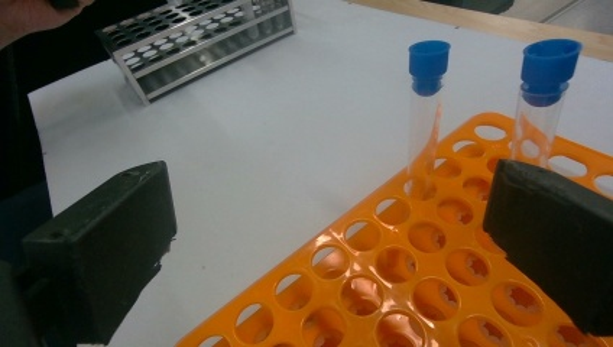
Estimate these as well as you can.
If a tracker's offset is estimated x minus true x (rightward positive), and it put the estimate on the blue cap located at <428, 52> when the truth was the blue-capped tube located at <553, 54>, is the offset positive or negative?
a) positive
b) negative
b)
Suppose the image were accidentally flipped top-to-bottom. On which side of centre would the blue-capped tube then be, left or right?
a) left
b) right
b)
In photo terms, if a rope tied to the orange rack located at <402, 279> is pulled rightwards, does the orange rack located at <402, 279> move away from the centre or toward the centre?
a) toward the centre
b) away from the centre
b)
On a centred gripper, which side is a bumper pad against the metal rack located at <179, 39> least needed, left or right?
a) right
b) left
a)
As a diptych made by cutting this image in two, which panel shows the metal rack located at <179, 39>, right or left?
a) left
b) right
a)
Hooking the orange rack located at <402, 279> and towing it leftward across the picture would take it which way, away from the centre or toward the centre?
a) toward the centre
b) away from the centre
a)
